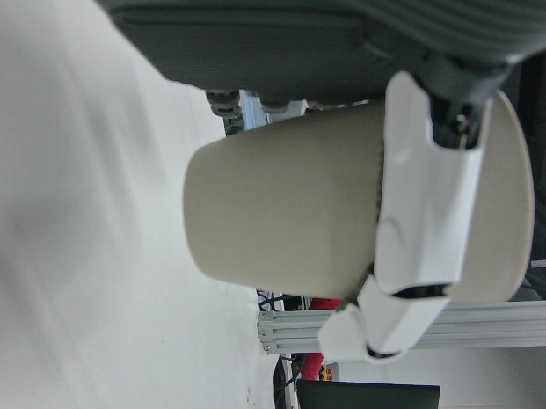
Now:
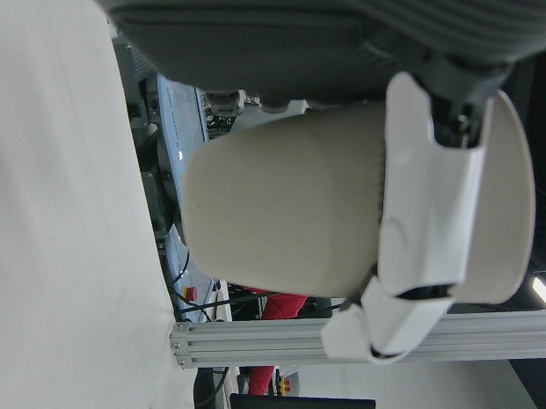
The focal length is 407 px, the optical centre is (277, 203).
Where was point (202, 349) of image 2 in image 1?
[284, 336]
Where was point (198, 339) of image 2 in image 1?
[281, 327]
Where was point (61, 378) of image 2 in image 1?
[199, 360]
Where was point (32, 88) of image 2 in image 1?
[169, 105]
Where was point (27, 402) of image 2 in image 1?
[183, 380]
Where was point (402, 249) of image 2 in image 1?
moved
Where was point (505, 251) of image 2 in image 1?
moved
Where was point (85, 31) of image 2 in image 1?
hidden
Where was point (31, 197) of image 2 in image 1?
[174, 202]
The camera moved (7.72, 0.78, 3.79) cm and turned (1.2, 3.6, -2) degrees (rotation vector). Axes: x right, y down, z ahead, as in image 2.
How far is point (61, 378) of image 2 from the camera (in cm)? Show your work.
Match in image 1: (199, 360)
Lens distortion: small
Corrected for the turn = (199, 360) rotated by (-1.2, -3.6, 2) degrees = (166, 369)
Parallax in x = 166 - 61 = 105 px
Pixels from centre = 166 - 277 = -111 px
Depth = (focal length × move right - pixels from centre × move ahead) / parallax = (407 × 7.72 - (-111) × 3.79) / 105 = (3142.04 - (-420.69)) / 105 = 3562.73 / 105 = 33.9 cm
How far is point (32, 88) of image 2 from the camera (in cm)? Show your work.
Match in image 1: (169, 105)
Lens distortion: small
Corrected for the turn = (169, 105) rotated by (-1.2, -3.6, 2) degrees = (145, 108)
Parallax in x = 145 - 32 = 113 px
Pixels from centre = 145 - 277 = -132 px
Depth = (focal length × move right - pixels from centre × move ahead) / parallax = (407 × 7.72 - (-132) × 3.79) / 113 = (3142.04 - (-500.28)) / 113 = 3642.32 / 113 = 32.2 cm
